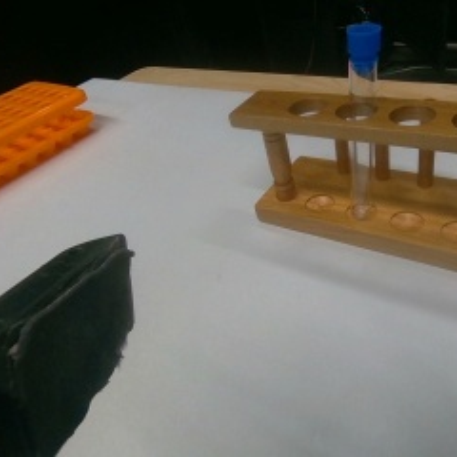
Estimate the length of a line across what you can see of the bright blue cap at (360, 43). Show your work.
Actual size ~ 1.5 cm
Opposite edges: (347, 43), (379, 43)
Size in pixels = 379 - 347 = 32 px
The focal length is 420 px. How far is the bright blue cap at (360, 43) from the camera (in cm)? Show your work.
Depth = focal length * actual size / size in pixels = 420 * 1.5 / 32 = 19.7 cm
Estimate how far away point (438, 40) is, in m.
1.547
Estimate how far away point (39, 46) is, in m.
1.099
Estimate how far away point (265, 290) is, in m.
0.250
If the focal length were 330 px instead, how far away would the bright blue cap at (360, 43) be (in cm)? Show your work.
Depth = focal length * actual size / size in pixels = 330 * 1.5 / 32 = 15.5 cm
